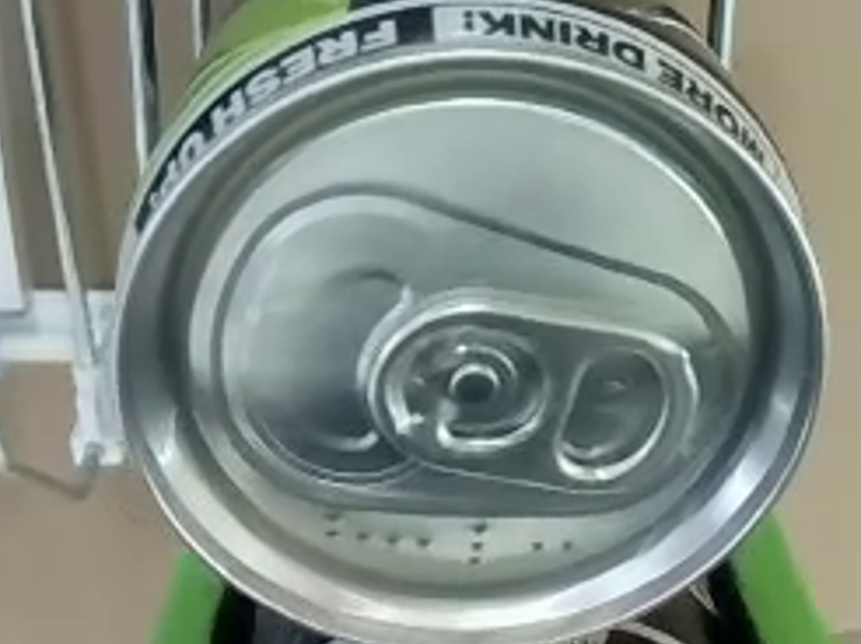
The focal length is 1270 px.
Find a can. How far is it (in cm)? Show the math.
Position in the image: (474, 334)
Edge pixels: (147, 473), (719, 74)
Size in the image = √((719 − 147)² + (473 − 74)²) = 697 px
Actual size ≈ 5.2 cm
Distance from the camera = focal length × actual size / size in the image = 1270 × 5.2 / 697 = 9.5 cm
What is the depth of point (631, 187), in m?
0.089
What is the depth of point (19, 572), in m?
0.288
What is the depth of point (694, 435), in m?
0.093
